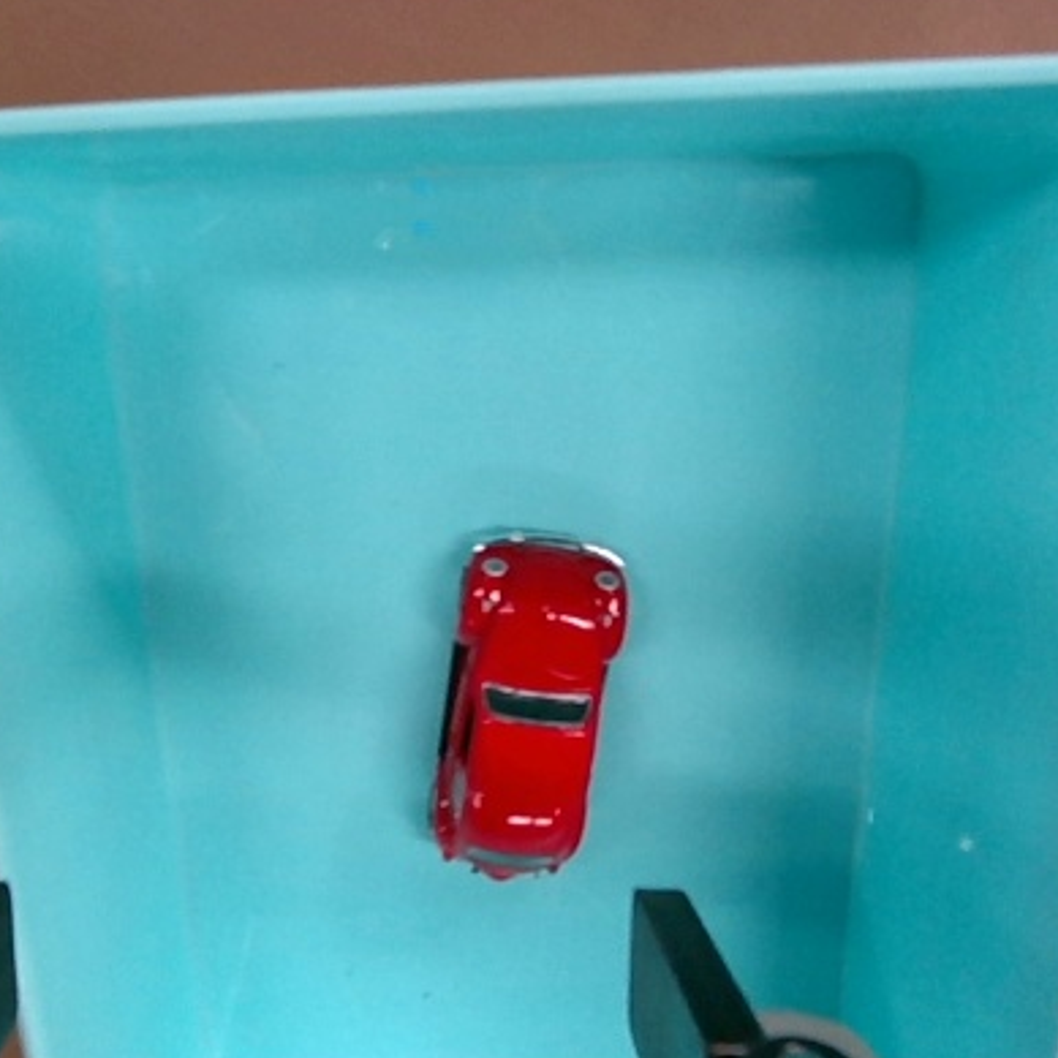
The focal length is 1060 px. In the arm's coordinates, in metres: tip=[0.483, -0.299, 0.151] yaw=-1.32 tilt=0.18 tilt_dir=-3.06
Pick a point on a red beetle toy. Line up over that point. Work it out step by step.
Red beetle toy: at (542, 594)
Going straight down, the gripper lands at: (373, 585)
Gap right in the image ≈ 0.048 m
Gap up in the image ≈ 0.004 m
Image right, in the arm's axes = (cos(yaw), sin(yaw)) = (cos(-1.32), sin(-1.32)) = (0.248, -0.969)
Image up, in the arm's axes = (-sin(yaw), cos(yaw)) = (0.969, 0.248)
Move = gap right × image right + gap up × image up = 0.048 × (0.248, -0.969) + 0.004 × (0.969, 0.248) = (0.016, -0.046) m
Target = tip + move = (0.483, -0.299) + (0.016, -0.046) = (0.499, -0.345) m
Distance to move = √(0.016² + (-0.046)²) = 0.049 m
Lined up before moving (within 0.02 m)? 0.049 ≥ 0.02, so no
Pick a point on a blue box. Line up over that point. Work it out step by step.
Blue box: at (839, 341)
Going straight down, the gripper lands at: (373, 585)
Gap right in the image ≈ 0.128 m
Gap up in the image ≈ 0.071 m
Image right, in the arm's axes = (cos(yaw), sin(yaw)) = (cos(-1.32), sin(-1.32)) = (0.248, -0.969)
Image up, in the arm's axes = (-sin(yaw), cos(yaw)) = (0.969, 0.248)
Move = gap right × image right + gap up × image up = 0.128 × (0.248, -0.969) + 0.071 × (0.969, 0.248) = (0.101, -0.106) m
Target = tip + move = (0.483, -0.299) + (0.101, -0.106) = (0.584, -0.405) m
Distance to move = √(0.101² + (-0.106)²) = 0.146 m
Lined up before moving (within 0.02 m)? 0.146 ≥ 0.02, so no
